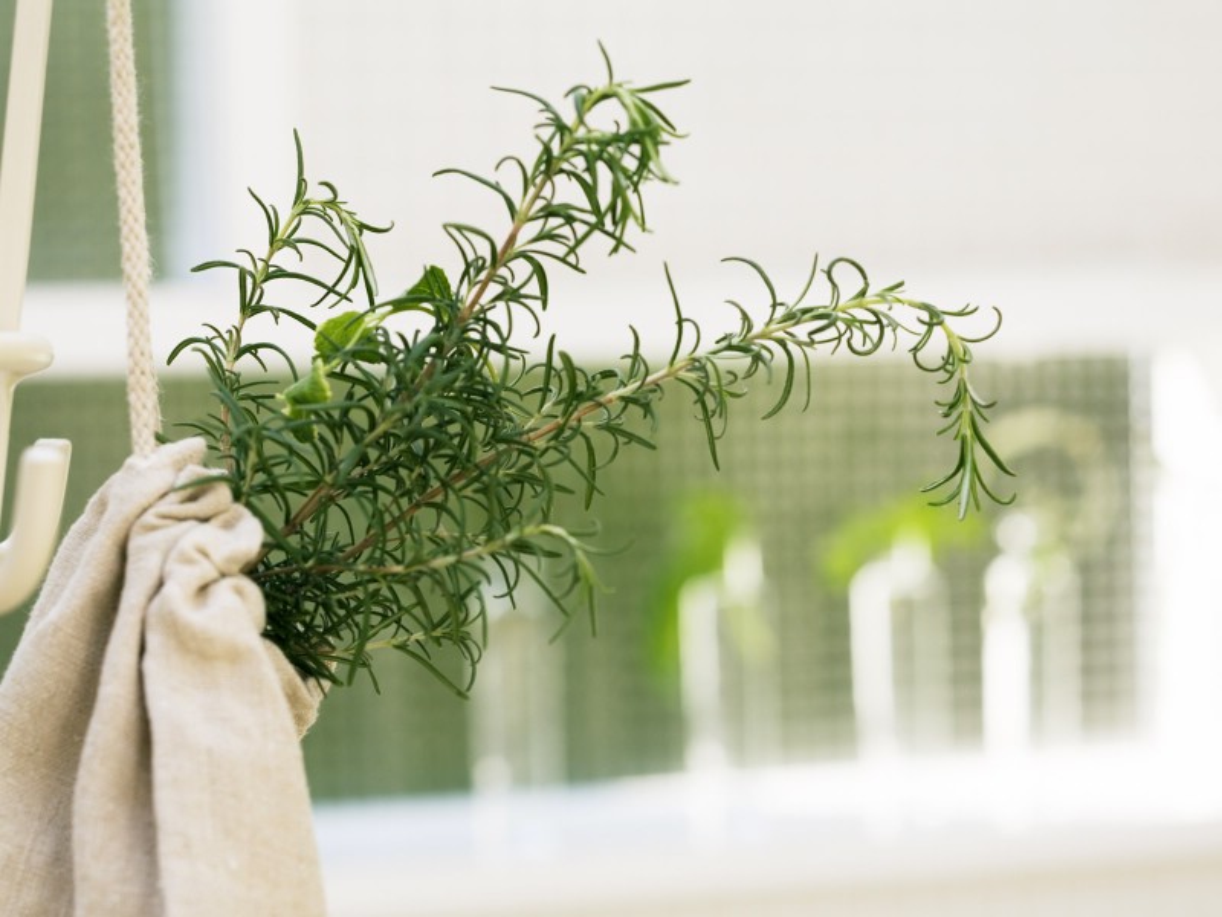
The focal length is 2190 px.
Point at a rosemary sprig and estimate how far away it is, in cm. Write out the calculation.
Pixel: (489, 416)
Opposite edges: (232, 483), (972, 312)
Apparent size = √((972 - 232)² + (483 - 312)²) = 760 px
Actual size ≈ 20.0 cm
Depth = focal length × actual size / apparent size = 2190 × 20.0 / 760 = 57.6 cm
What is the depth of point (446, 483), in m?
0.551
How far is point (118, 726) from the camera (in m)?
0.524
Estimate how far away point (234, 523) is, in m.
0.543
